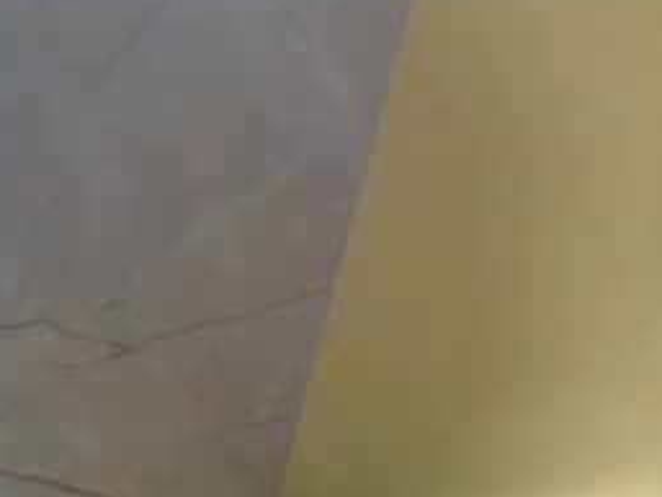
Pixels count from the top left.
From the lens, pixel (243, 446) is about 0.083 metres away.
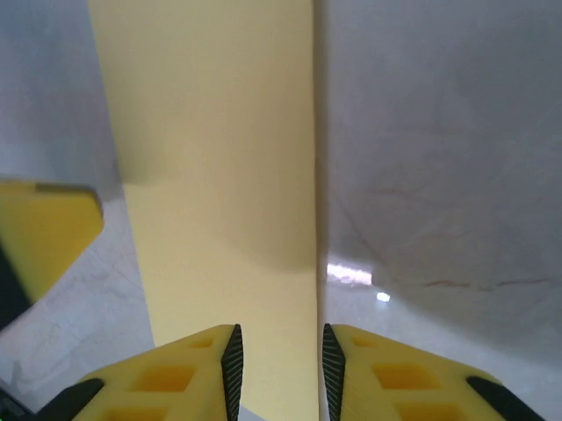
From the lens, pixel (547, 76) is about 0.068 metres away.
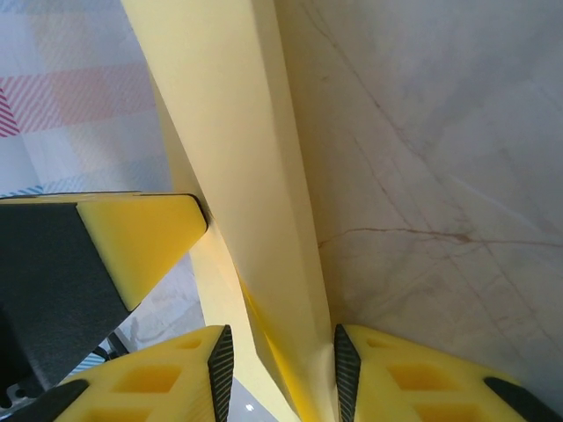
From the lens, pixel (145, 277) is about 0.106 metres away.
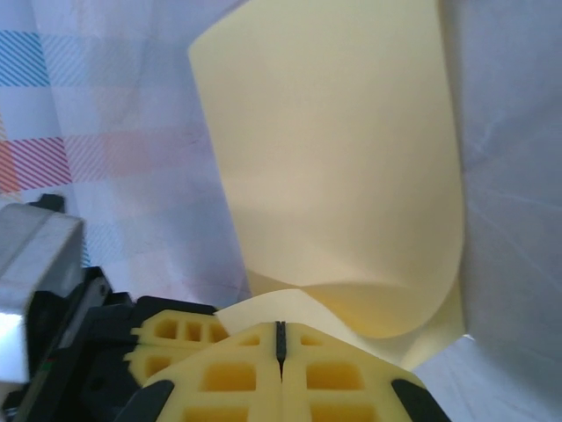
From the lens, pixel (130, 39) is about 0.227 metres away.
